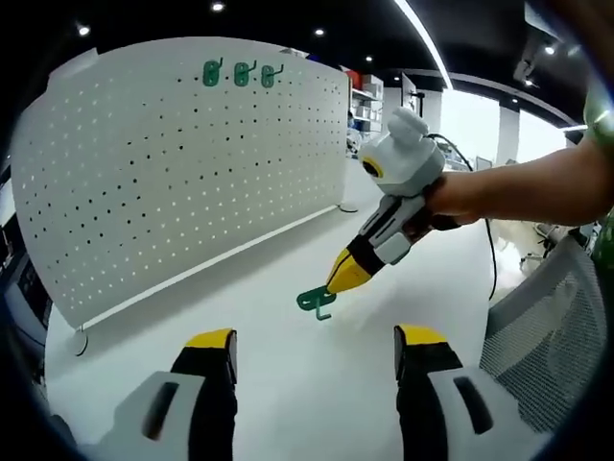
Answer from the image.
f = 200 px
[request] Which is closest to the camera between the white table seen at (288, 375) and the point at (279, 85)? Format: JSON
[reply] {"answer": "white table seen at (288, 375)"}
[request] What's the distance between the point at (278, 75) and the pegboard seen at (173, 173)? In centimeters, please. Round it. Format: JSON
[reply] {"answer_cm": 25}
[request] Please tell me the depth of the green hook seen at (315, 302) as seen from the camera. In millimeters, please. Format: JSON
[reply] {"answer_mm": 219}
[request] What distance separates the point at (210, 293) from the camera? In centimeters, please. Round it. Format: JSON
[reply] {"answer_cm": 27}
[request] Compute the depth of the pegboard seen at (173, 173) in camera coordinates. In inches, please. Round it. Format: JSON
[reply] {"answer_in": 9}
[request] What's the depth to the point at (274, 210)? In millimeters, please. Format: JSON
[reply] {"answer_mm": 400}
